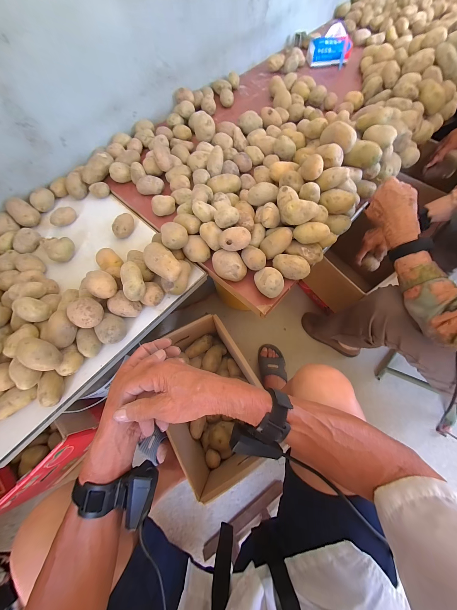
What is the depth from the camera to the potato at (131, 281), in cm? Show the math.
Edge pixels: (127, 260), (136, 301)
Physical size across the view ≈ 9.5 cm
Apparent size = √((136 − 127)² + (301 − 260)²) = 42 px
Focal length ≈ 210 px
Depth = focal length × physical size / apparent size = 210 × 9.5 / 42 = 47.5 cm
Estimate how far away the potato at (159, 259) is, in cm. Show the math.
Edge pixels: (144, 248), (179, 276)
Physical size across the view ≈ 10.2 cm
Apparent size = √((179 − 144)² + (276 − 248)²) = 45 px
Depth = focal length × physical size / apparent size = 210 × 10.2 / 45 = 47.6 cm
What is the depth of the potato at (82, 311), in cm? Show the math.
Edge pixels: (66, 313), (104, 313)
Physical size across the view ≈ 8.0 cm
Apparent size = 104 − 66 = 38 px
Depth = focal length × physical size / apparent size = 210 × 8.0 / 38 = 44.2 cm
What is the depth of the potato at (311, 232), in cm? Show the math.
Edge pixels: (292, 232), (330, 232)
Physical size across the view ≈ 8.4 cm
Apparent size = 330 − 292 = 38 px
Depth = focal length × physical size / apparent size = 210 × 8.4 / 38 = 46.4 cm
